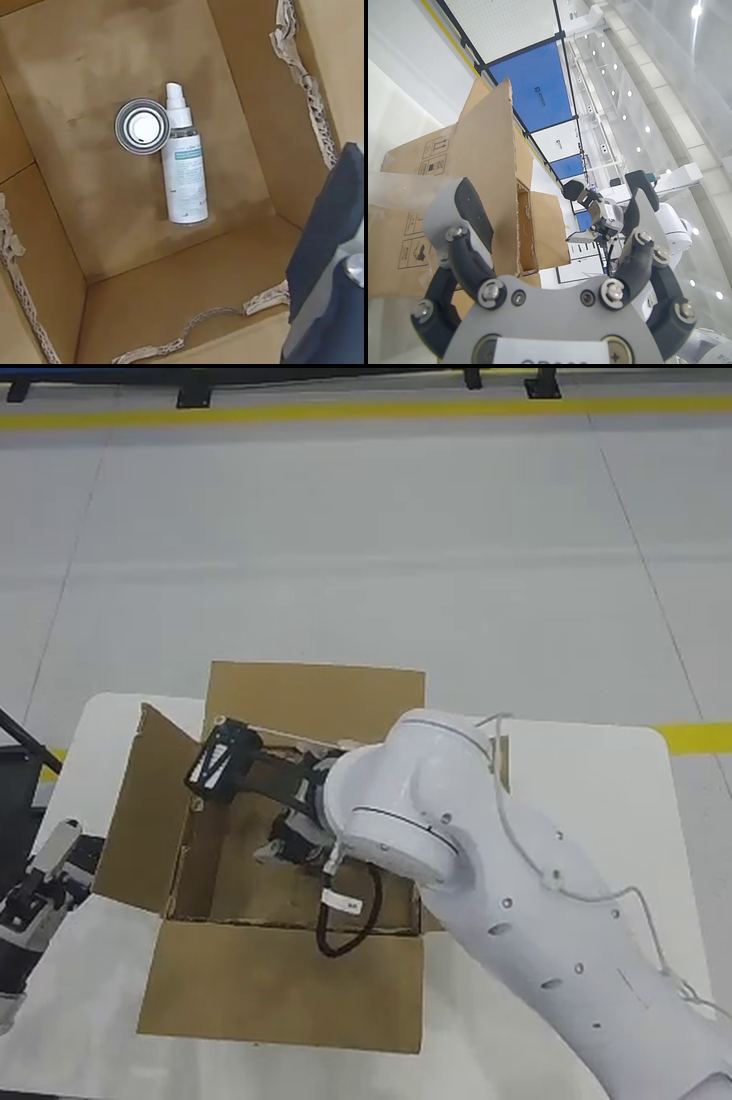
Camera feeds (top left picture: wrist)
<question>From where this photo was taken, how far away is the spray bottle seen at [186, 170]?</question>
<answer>14.3 inches.</answer>
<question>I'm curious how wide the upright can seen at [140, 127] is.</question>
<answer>1.9 inches.</answer>
